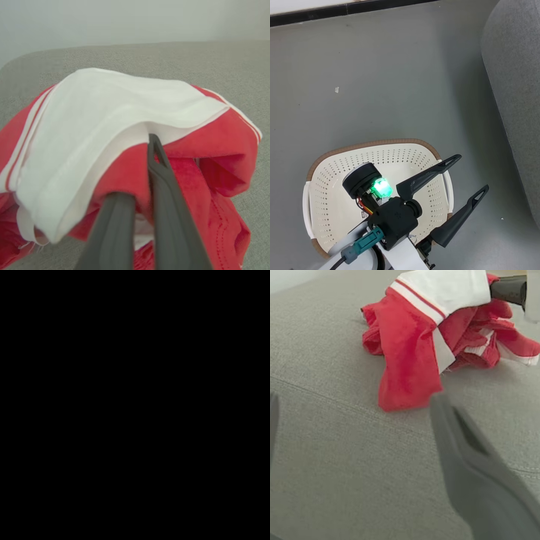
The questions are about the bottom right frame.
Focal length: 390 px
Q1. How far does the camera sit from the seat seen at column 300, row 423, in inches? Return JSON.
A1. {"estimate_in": 17.2}

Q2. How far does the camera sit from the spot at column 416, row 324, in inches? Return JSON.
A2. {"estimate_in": 15.0}

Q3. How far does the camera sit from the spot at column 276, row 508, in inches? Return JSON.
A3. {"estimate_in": 18.9}

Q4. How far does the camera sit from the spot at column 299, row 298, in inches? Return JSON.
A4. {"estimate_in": 23.3}

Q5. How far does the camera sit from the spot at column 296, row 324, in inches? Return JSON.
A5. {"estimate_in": 20.6}

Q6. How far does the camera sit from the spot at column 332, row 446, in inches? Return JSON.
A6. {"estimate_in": 16.9}

